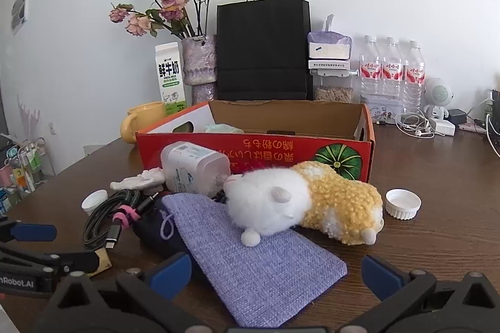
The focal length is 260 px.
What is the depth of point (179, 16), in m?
0.56
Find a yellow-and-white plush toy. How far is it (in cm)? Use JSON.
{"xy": [271, 200], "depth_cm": 18.7}
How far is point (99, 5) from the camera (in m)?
0.73
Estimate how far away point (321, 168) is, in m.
0.24
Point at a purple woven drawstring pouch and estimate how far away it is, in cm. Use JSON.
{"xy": [265, 283], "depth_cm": 18.0}
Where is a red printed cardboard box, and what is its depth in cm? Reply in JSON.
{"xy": [281, 146], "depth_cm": 29.1}
